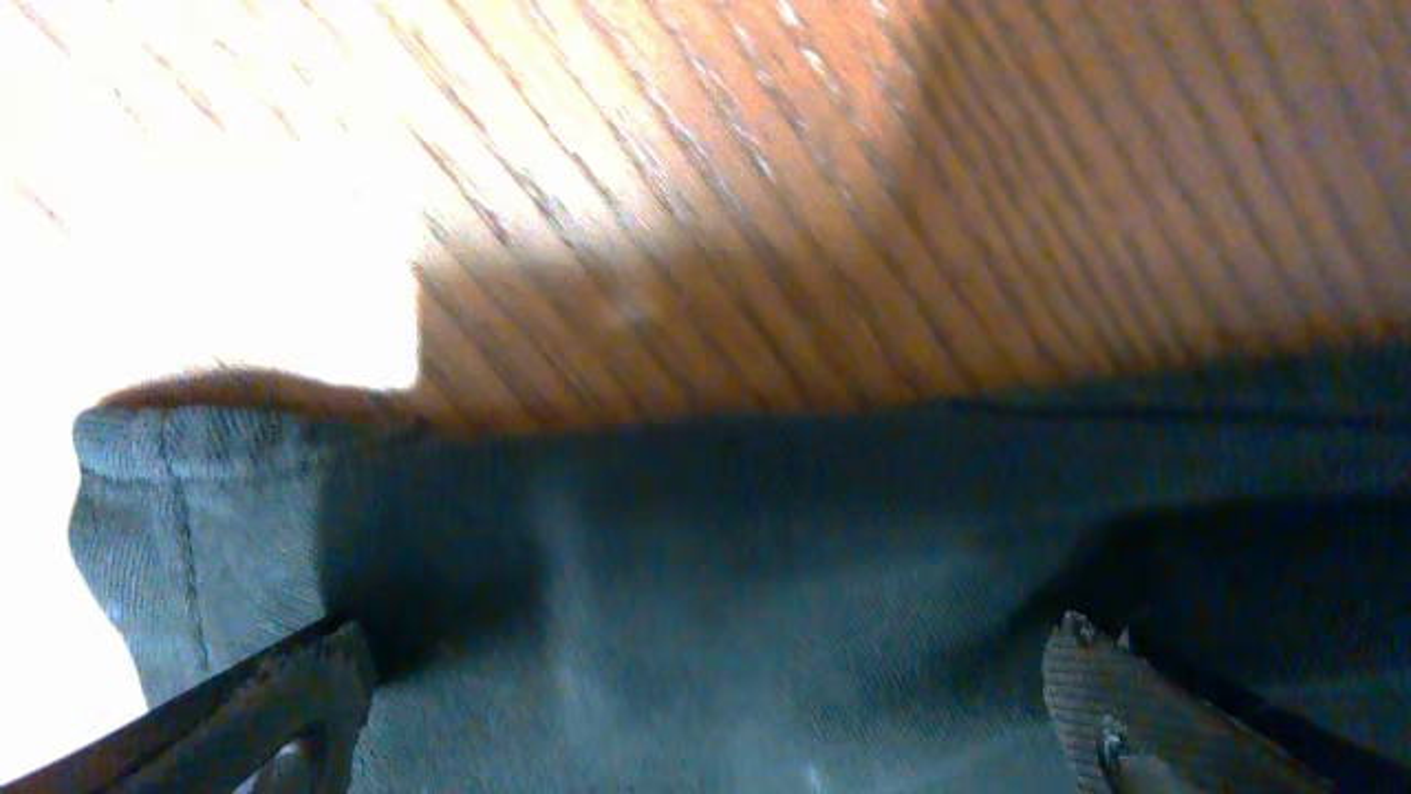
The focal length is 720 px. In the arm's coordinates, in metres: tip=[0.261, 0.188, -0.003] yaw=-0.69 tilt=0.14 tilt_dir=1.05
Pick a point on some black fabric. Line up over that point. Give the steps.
Black fabric: at (728, 605)
Where the gripper would land: (705, 627)
Gap right in the picture ≈ 0.004 m
Gap up in the picture ≈ 0.003 m
Picture right, in the arm's axes = (cos(yaw), sin(yaw)) = (cos(-0.69), sin(-0.69)) = (0.771, -0.637)
Picture up, in the arm's axes = (-sin(yaw), cos(yaw)) = (0.637, 0.771)
Move = gap right × picture right + gap up × picture up = 0.004 × (0.771, -0.637) + 0.003 × (0.637, 0.771) = (0.005, 0.000) m
Target = tip + move = (0.261, 0.188) + (0.005, 0.000) = (0.266, 0.188) m
Length of the move = √(0.005² + 0.000²) = 0.005 m
Lined up before the move (within 0.02 m)? 0.005 < 0.02, so yes
